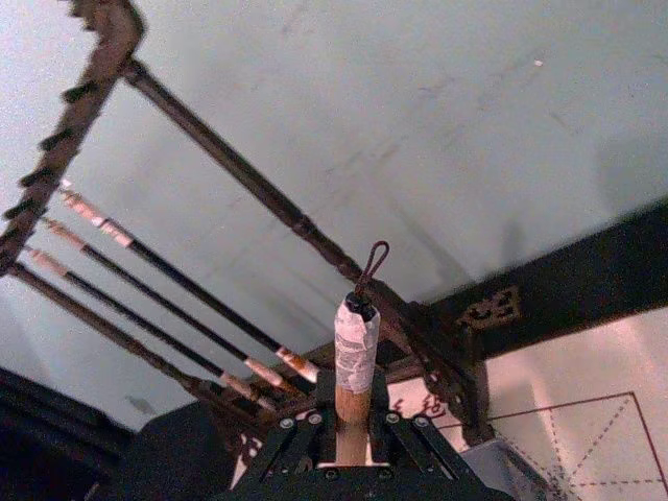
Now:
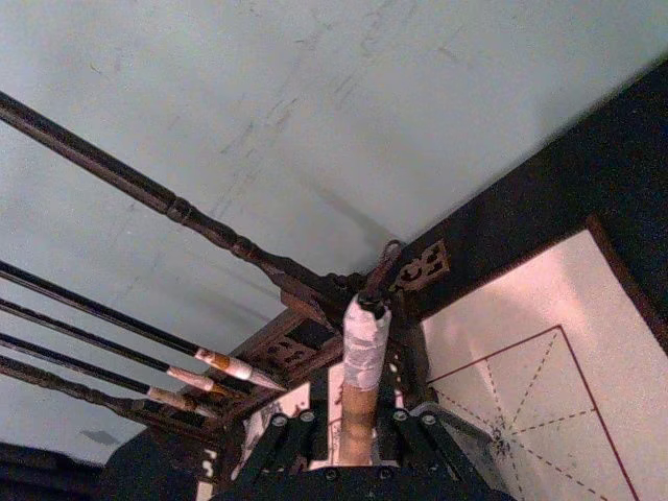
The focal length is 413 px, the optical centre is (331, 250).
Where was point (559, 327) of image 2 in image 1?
[632, 394]
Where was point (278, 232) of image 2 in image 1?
[357, 250]
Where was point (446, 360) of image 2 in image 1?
[508, 402]
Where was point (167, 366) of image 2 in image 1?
[246, 357]
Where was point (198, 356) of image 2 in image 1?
[279, 353]
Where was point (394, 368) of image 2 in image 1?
[458, 400]
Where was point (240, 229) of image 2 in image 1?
hidden
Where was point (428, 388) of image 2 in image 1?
[487, 425]
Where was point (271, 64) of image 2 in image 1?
[392, 104]
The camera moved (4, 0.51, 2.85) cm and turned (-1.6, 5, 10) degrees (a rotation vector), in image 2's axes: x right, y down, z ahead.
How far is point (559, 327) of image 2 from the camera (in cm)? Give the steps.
Match in image 1: (632, 394)
Lens distortion: small
Corrected for the turn = (632, 394) rotated by (1.6, -5, -10) degrees = (596, 326)
Shift in x = 596 - 559 = 37 px
Pixels from centre = 596 - 331 = 265 px
Depth = (focal length × move right - pixels from centre × move ahead) / shift = (413 × 4 - 265 × 2.85) / 37 = (1652 - 755.25) / 37 = 896.75 / 37 = 24.2 cm
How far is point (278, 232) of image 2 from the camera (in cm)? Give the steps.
Match in image 1: (357, 250)
Lens distortion: small
Corrected for the turn = (357, 250) rotated by (1.6, -5, -10) degrees = (320, 237)
Shift in x = 320 - 278 = 42 px
Pixels from centre = 320 - 331 = -11 px
Depth = (focal length × move right - pixels from centre × move ahead) / shift = (413 × 4 - (-11) × 2.85) / 42 = (1652 - (-31.35)) / 42 = 1683.35 / 42 = 40.1 cm
